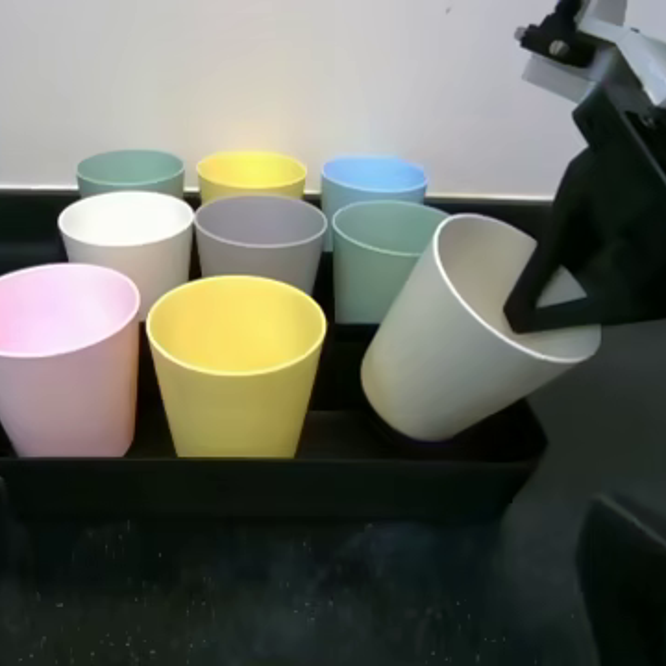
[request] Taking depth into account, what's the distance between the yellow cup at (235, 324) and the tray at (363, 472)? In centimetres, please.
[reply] 9.2 cm
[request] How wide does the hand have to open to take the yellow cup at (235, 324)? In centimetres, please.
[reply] 6.5 cm
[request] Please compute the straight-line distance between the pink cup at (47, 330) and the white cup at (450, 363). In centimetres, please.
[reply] 19.0 cm
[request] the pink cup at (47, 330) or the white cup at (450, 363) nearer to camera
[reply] the white cup
